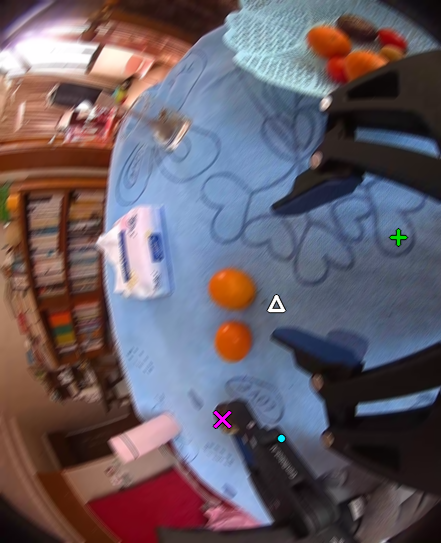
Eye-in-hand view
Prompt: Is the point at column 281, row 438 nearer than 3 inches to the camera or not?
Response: Nope

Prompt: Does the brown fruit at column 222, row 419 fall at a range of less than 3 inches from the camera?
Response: Nope

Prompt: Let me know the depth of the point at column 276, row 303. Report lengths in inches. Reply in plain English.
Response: Around 7.2 inches.

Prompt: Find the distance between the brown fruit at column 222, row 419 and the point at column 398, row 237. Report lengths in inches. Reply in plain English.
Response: roughly 8.4 inches

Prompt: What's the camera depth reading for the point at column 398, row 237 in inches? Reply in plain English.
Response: It's about 4.2 inches away.

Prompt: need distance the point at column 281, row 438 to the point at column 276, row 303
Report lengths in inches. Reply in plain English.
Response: I get 4.6 inches.

